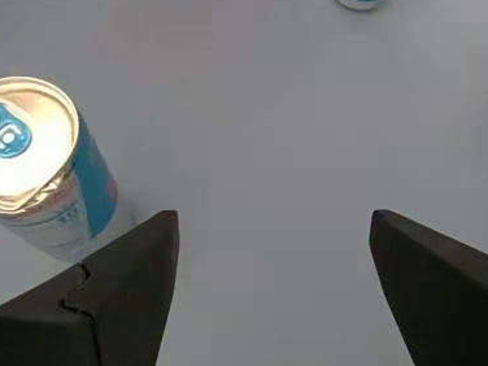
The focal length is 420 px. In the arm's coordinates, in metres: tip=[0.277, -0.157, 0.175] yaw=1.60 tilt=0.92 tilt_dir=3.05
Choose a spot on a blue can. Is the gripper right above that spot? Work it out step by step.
Blue can: at (12, 171)
Going straight down, the gripper lands at: (213, 334)
Offset right in the image ≈ -0.081 m
Offset up in the image ≈ 0.028 m
Image right, in the arm's axes = (cos(yaw), sin(yaw)) = (cos(1.60), sin(1.60)) = (-0.029, 1.000)
Image up, in the arm's axes = (-sin(yaw), cos(yaw)) = (-1.000, -0.029)
Move = offset right × image right + offset up × image up = -0.081 × (-0.029, 1.000) + 0.028 × (-1.000, -0.029) = (-0.026, -0.082) m
Target = tip + move = (0.277, -0.157) + (-0.026, -0.082) = (0.251, -0.239) m
Length of the move = √((-0.026)² + (-0.082)²) = 0.086 m
Lined up (within 0.02 m)? 0.086 ≥ 0.02, so no
